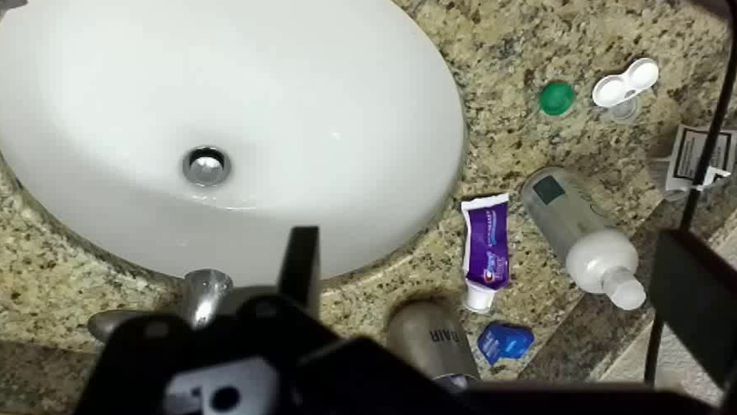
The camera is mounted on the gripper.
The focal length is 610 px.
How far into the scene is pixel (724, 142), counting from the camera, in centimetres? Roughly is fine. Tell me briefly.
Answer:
In camera coordinates, pixel (724, 142) has a depth of 59cm.
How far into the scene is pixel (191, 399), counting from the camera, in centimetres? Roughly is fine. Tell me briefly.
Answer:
In camera coordinates, pixel (191, 399) has a depth of 11cm.
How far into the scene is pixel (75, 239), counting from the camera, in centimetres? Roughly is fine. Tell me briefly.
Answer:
In camera coordinates, pixel (75, 239) has a depth of 57cm.
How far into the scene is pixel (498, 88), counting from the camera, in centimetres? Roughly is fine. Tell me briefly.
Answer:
In camera coordinates, pixel (498, 88) has a depth of 55cm.
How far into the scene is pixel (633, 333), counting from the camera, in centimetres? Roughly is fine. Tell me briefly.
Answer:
In camera coordinates, pixel (633, 333) has a depth of 66cm.
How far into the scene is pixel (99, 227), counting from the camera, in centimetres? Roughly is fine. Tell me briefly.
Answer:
In camera coordinates, pixel (99, 227) has a depth of 57cm.
